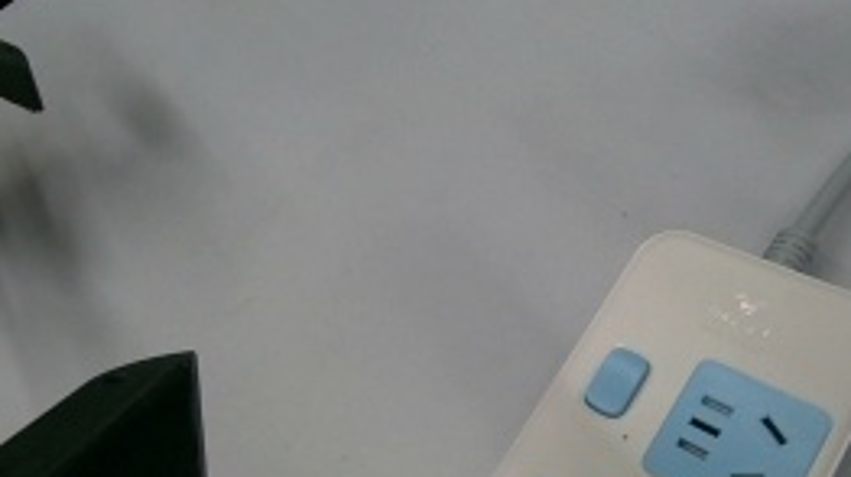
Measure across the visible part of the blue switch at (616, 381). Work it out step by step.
Real size ≈ 1.9 cm
Edges: (597, 412), (635, 352)
Apparent size = √((635 - 597)² + (412 - 352)²) = 71 px
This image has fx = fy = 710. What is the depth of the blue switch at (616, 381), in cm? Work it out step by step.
Distance from the camera = focal length × real size / apparent size = 710 × 1.9 / 71 = 19.0 cm
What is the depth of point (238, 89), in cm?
34.6
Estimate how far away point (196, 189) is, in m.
0.322
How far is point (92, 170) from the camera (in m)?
0.354
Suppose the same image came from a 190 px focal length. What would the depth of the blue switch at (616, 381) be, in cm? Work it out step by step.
Distance from the camera = focal length × real size / apparent size = 190 × 1.9 / 71 = 5.1 cm
